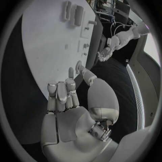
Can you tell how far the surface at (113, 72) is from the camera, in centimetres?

131.7 centimetres

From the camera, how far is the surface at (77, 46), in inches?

7.8 inches

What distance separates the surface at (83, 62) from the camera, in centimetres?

35.7 centimetres

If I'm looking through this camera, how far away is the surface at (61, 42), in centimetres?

12.0 centimetres

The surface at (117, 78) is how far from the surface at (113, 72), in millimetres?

251 millimetres

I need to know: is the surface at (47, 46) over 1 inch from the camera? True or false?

true

